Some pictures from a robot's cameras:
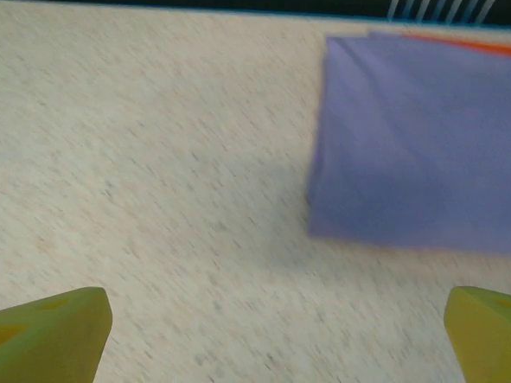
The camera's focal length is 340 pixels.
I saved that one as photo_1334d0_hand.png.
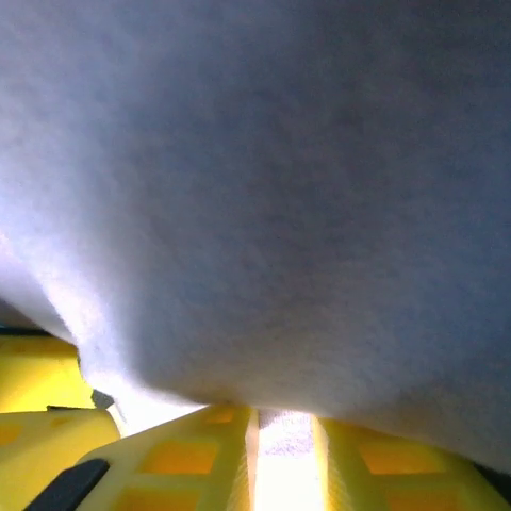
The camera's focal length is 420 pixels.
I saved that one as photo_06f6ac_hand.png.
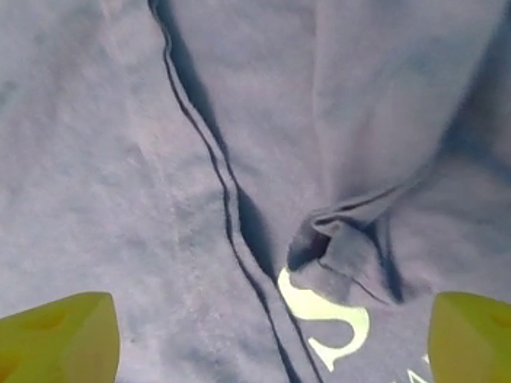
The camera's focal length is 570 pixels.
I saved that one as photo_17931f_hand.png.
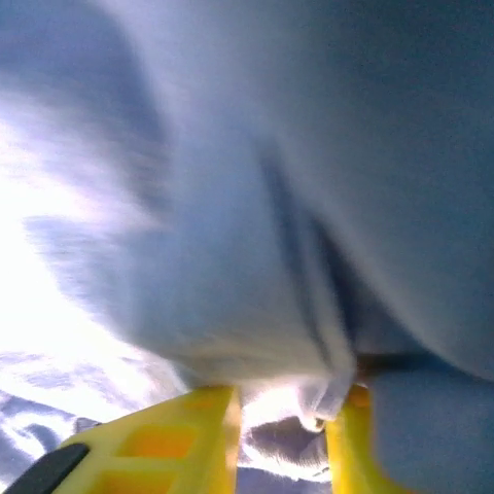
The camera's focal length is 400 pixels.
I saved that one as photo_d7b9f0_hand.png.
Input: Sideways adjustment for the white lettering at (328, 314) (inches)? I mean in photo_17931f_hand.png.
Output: Right by 0.7 inches
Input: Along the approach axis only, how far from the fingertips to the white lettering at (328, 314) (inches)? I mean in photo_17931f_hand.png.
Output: Approx. 2.5 inches
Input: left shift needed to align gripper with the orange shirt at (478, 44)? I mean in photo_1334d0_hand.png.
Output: No
